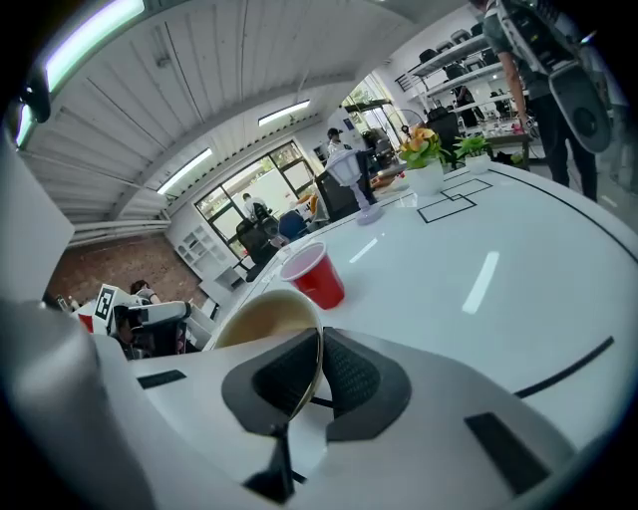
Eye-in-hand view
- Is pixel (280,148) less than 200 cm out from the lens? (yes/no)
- no
